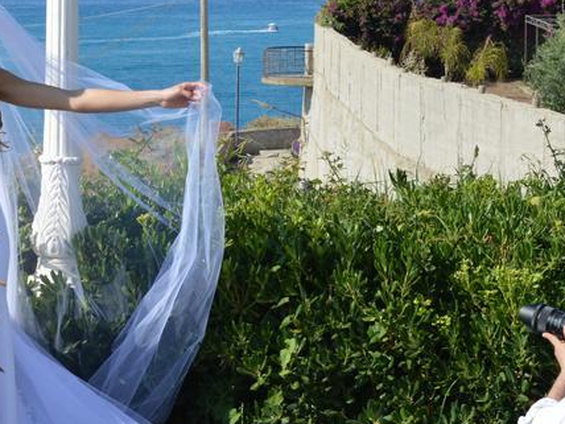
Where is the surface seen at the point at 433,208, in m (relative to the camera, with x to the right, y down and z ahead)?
(0.65, -0.02, 6.86)

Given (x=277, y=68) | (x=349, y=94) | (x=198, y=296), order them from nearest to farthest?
(x=198, y=296) → (x=349, y=94) → (x=277, y=68)

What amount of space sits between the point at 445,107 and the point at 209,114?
48.3 feet

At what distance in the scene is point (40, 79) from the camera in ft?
20.7

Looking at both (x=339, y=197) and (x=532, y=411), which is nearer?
(x=532, y=411)

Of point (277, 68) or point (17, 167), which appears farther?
point (277, 68)

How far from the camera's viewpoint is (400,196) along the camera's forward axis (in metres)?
7.10

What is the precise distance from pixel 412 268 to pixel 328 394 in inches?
24.0

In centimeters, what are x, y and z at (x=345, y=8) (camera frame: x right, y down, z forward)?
(115, -371, 2912)

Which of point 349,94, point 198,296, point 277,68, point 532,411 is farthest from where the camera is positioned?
point 277,68

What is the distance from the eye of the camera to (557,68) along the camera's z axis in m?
20.8

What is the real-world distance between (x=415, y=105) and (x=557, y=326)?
1661 cm

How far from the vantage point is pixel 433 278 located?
20.8 ft

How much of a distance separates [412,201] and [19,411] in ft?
6.49

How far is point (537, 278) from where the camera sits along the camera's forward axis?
615 cm

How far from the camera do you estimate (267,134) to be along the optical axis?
167 ft

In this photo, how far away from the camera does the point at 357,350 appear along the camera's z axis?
20.6 feet

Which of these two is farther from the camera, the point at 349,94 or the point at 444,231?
the point at 349,94

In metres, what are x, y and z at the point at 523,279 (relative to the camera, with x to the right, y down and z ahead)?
(0.94, 0.26, 6.17)

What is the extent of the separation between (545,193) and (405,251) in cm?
110

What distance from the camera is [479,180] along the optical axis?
7381mm

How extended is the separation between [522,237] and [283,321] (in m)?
1.05

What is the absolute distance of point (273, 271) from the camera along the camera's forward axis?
250 inches
